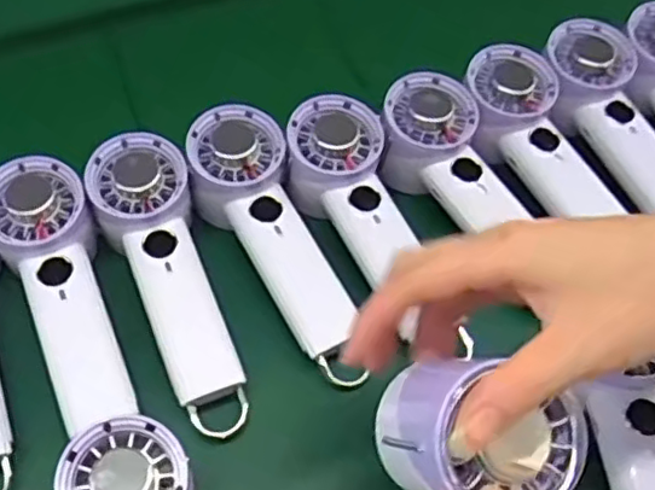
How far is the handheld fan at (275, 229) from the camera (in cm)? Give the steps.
Edge pixels: (220, 105), (338, 388)
True span ≈ 20.1 cm
Span in pixels = √((338 − 220)² + (388 − 105)²) = 307 px
Focal length ≈ 730 px
Distance = focal length × true span / span in pixels = 730 × 20.1 / 307 = 47.8 cm
